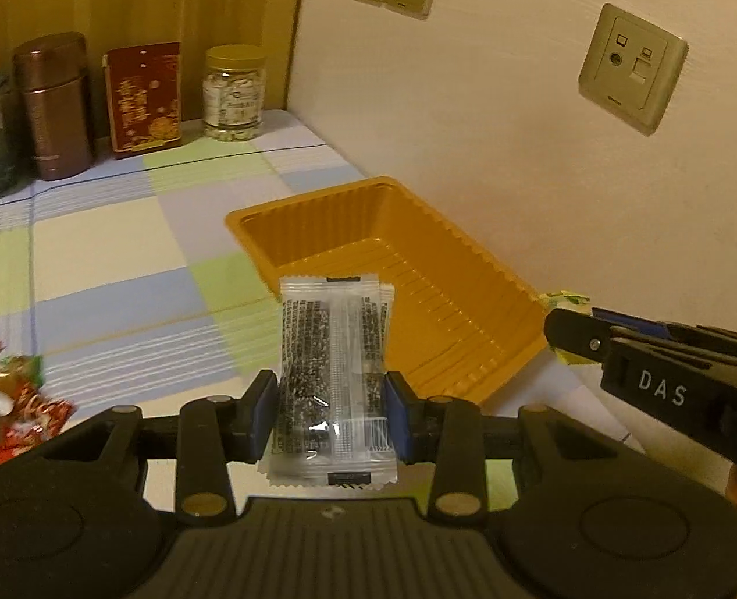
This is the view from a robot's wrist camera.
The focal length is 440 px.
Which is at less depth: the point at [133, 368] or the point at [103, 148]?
The point at [133, 368]
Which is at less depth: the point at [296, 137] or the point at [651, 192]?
The point at [651, 192]
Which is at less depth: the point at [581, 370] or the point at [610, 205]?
The point at [610, 205]
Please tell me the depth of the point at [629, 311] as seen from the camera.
Approximately 36.1 centimeters
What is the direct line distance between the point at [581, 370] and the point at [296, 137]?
Approximately 54.9 centimeters
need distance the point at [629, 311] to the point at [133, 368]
Approximately 44.8 centimeters
